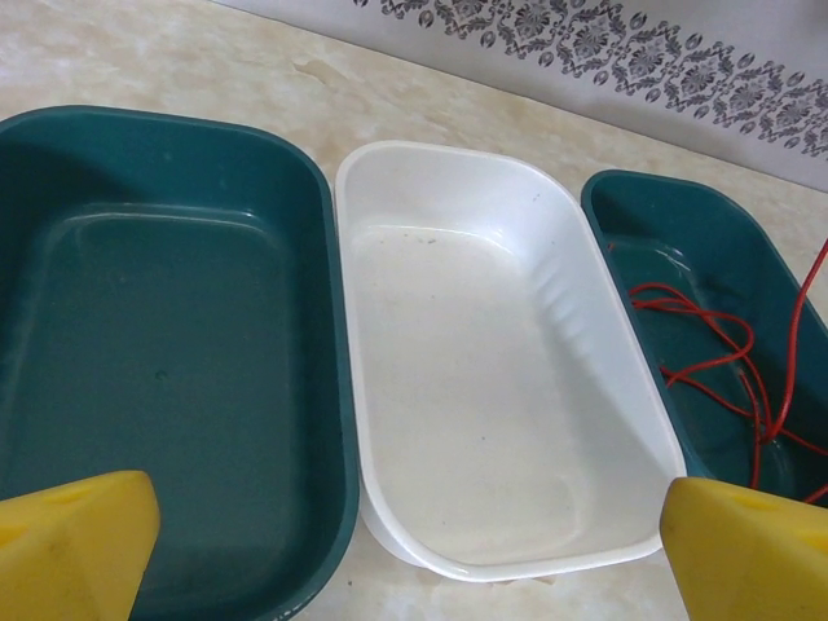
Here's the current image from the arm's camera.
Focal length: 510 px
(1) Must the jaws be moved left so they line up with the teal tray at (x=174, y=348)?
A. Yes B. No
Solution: A.
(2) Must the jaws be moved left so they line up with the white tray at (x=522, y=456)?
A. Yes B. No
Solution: B.
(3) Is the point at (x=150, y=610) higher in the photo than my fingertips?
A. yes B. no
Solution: B.
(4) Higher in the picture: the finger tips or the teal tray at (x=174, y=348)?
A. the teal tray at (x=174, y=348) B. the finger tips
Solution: A.
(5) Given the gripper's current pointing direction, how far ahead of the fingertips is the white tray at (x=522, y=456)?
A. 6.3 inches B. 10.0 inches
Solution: A.
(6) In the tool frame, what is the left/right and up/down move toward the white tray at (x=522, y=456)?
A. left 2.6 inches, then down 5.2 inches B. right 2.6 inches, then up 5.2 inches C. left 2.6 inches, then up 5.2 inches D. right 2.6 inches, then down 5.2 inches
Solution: D.
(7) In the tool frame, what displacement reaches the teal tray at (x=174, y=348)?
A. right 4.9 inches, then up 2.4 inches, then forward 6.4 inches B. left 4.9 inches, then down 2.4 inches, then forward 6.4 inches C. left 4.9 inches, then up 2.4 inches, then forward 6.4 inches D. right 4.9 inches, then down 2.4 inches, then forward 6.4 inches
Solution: B.
